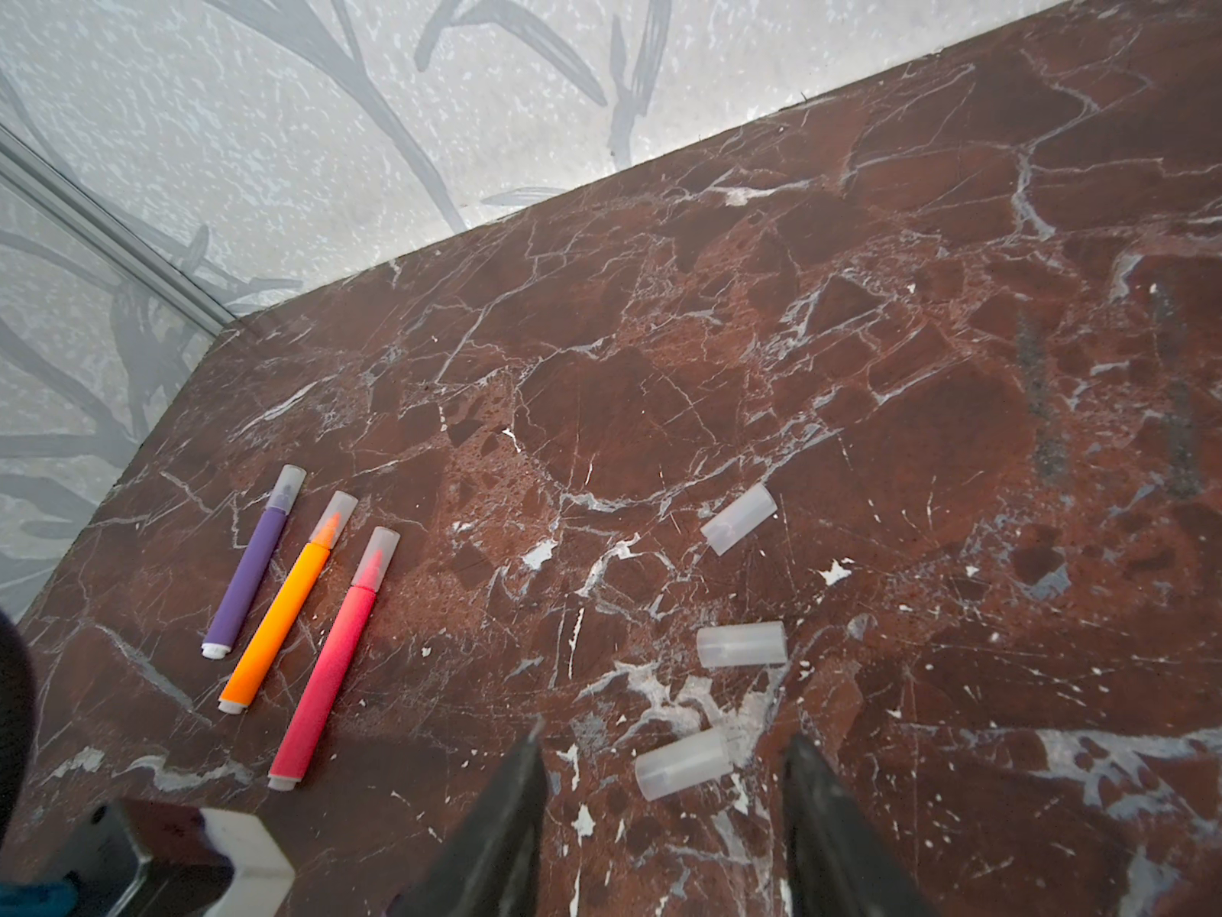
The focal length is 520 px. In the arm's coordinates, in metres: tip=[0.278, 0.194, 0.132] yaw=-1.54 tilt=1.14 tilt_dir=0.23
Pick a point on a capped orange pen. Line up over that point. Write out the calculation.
Capped orange pen: pixel (286, 613)
Where the gripper would land: (789, 815)
Gap right in the image ≈ -0.299 m
Gap up in the image ≈ 0.103 m
Image right, in the arm's axes = (cos(yaw), sin(yaw)) = (cos(-1.54), sin(-1.54)) = (0.031, -1.000)
Image up, in the arm's axes = (-sin(yaw), cos(yaw)) = (1.000, 0.031)
Move = gap right × image right + gap up × image up = -0.299 × (0.031, -1.000) + 0.103 × (1.000, 0.031) = (0.094, 0.302) m
Goal = tip + move = (0.278, 0.194) + (0.094, 0.302) = (0.372, 0.496) m
Distance to move = √(0.094² + 0.302²) = 0.316 m
Lined up to begin with (within 0.02 m)? 0.316 ≥ 0.02, so no
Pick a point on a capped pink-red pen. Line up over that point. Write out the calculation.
Capped pink-red pen: pixel (328, 659)
Where the gripper would land: (789, 815)
Gap right in the image ≈ -0.243 m
Gap up in the image ≈ 0.071 m
Image right, in the arm's axes = (cos(yaw), sin(yaw)) = (cos(-1.54), sin(-1.54)) = (0.031, -1.000)
Image up, in the arm's axes = (-sin(yaw), cos(yaw)) = (1.000, 0.031)
Move = gap right × image right + gap up × image up = -0.243 × (0.031, -1.000) + 0.071 × (1.000, 0.031) = (0.063, 0.245) m
Goal = tip + move = (0.278, 0.194) + (0.063, 0.245) = (0.341, 0.439) m
Distance to move = √(0.063² + 0.245²) = 0.253 m
Lined up to begin with (within 0.02 m)? 0.253 ≥ 0.02, so no
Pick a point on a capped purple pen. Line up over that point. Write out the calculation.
Capped purple pen: pixel (255, 567)
Where the gripper would land: (789, 815)
Gap right in the image ≈ -0.350 m
Gap up in the image ≈ 0.141 m
Image right, in the arm's axes = (cos(yaw), sin(yaw)) = (cos(-1.54), sin(-1.54)) = (0.031, -1.000)
Image up, in the arm's axes = (-sin(yaw), cos(yaw)) = (1.000, 0.031)
Move = gap right × image right + gap up × image up = -0.350 × (0.031, -1.000) + 0.141 × (1.000, 0.031) = (0.130, 0.354) m
Goal = tip + move = (0.278, 0.194) + (0.130, 0.354) = (0.408, 0.548) m
Distance to move = √(0.130² + 0.354²) = 0.377 m
Lined up to begin with (within 0.02 m)? 0.377 ≥ 0.02, so no
